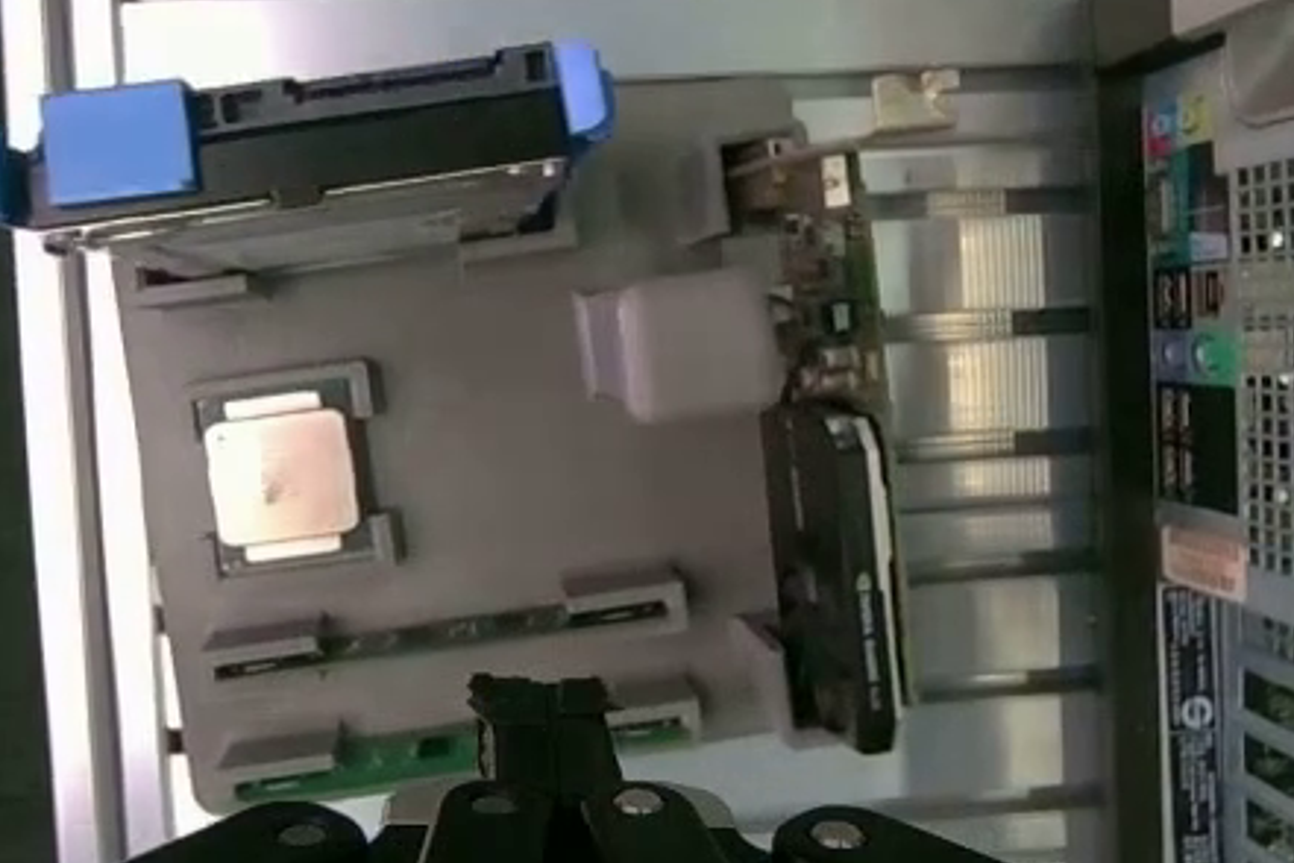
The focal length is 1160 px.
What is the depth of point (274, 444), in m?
0.35
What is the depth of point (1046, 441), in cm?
38.0
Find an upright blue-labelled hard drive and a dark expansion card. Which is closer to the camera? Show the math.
Upright blue-labelled hard drive: pixel (321, 165), depth ≈ 21.1 cm
Dark expansion card: pixel (840, 532), depth ≈ 29.3 cm
Comparison: 21.1 < 29.3
Answer: upright blue-labelled hard drive
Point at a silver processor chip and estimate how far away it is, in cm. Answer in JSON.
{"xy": [286, 471], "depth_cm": 34.6}
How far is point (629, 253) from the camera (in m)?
0.36
